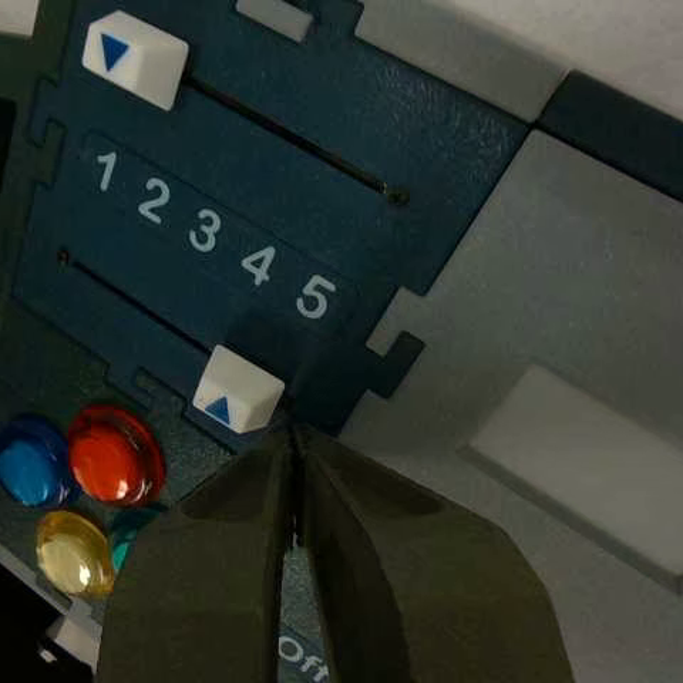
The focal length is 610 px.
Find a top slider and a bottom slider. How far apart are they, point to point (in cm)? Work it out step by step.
Top slider: at (134, 57), depth ≈ 11.9 cm
Bottom slider: at (238, 390), depth ≈ 13.9 cm
Difference in the image plane ≈ 7.0 cm
Depth difference = 13.9 - 11.9 = 2.0 cm
Total distance = sqrt(difference in the image plane^2 + depth difference^2) = sqrt(7.0^2 + 2.0^2) = 7.3 cm
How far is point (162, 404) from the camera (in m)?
0.17
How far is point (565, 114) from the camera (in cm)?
10.5
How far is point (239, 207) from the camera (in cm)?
13.6
